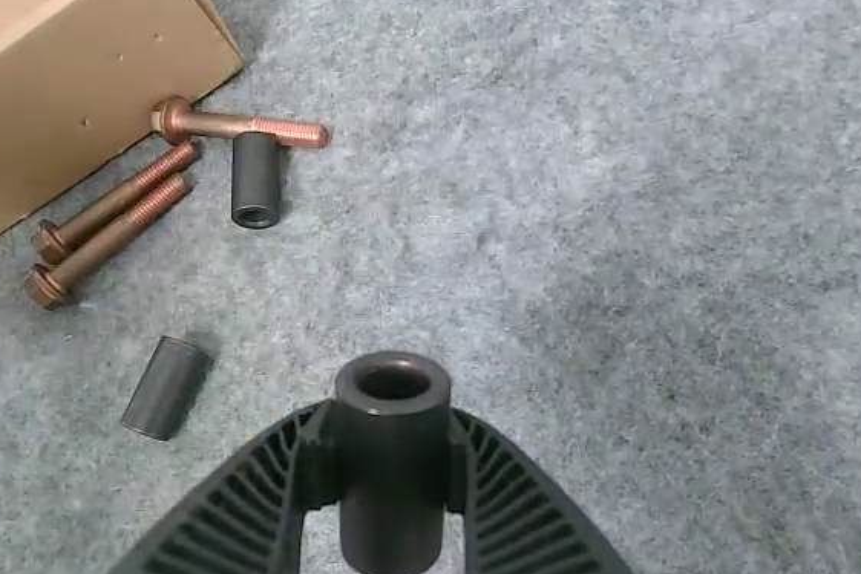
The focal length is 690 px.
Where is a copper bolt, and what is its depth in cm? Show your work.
Location: (54, 242)
Edges: (37, 251), (183, 143)
Apparent span = sqrt((183 - 37)^2 + (251 - 143)^2) = 182 px
Physical span ≈ 7.2 cm
Depth = focal length * physical span / apparent span = 690 * 7.2 / 182 = 27.3 cm
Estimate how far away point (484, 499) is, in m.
0.105
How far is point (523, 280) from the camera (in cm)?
23.4
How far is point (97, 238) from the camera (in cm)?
27.6
